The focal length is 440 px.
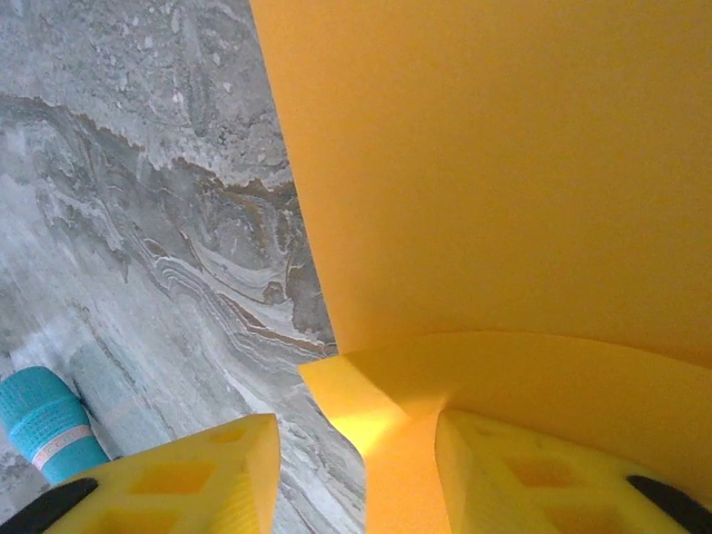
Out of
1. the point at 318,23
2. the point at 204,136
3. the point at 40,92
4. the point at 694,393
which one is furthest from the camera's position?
the point at 40,92

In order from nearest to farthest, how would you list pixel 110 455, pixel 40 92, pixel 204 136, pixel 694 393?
pixel 694 393
pixel 204 136
pixel 40 92
pixel 110 455

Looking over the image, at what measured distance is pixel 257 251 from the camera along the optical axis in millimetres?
118

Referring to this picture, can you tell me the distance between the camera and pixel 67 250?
9.04 inches

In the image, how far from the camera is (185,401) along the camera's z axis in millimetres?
187

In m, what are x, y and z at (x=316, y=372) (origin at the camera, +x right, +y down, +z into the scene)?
(-0.009, 0.024, 0.101)

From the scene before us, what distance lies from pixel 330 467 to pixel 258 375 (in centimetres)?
3.6

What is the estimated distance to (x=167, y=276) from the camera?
15.9cm

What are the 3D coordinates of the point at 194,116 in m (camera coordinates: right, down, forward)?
(-0.044, -0.041, 0.117)

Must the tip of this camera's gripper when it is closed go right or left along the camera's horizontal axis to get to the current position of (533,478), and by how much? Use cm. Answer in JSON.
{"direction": "right", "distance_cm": 2.8}

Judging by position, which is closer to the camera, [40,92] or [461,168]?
[461,168]

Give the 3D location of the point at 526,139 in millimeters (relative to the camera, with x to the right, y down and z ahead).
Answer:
(25, -19, 65)

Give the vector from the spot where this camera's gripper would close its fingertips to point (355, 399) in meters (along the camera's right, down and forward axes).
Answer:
(-0.001, -0.006, 0.002)

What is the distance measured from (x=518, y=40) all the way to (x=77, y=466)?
348mm

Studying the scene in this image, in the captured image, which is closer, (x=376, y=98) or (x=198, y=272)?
(x=376, y=98)

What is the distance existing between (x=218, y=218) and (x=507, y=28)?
0.297 ft

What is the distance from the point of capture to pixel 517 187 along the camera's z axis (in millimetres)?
68

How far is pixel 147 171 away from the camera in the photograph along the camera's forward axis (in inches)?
5.66

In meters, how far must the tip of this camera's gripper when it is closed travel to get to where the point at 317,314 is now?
0.03

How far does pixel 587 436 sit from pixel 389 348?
3.8 cm

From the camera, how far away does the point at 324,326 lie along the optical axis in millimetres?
109

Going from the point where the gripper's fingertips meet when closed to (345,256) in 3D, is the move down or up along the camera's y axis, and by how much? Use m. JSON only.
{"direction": "up", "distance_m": 0.038}

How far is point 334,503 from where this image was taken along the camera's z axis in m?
0.13

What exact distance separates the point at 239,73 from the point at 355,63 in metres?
0.04

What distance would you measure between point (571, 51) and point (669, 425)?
55mm

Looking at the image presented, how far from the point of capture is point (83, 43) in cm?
14.5

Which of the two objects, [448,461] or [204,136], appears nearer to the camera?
[448,461]
